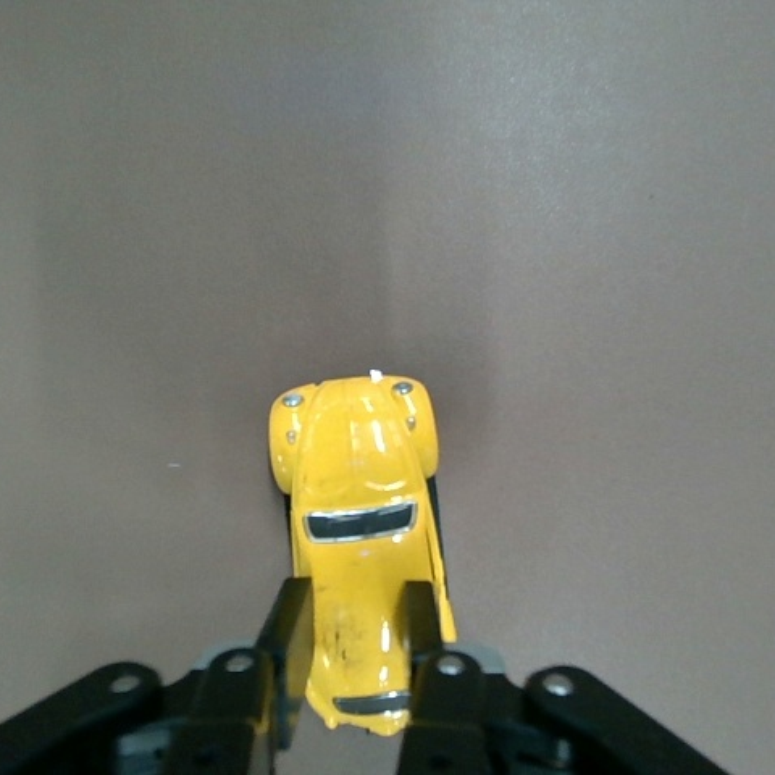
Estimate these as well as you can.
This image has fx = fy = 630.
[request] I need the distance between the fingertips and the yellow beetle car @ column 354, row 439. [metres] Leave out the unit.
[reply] 0.049
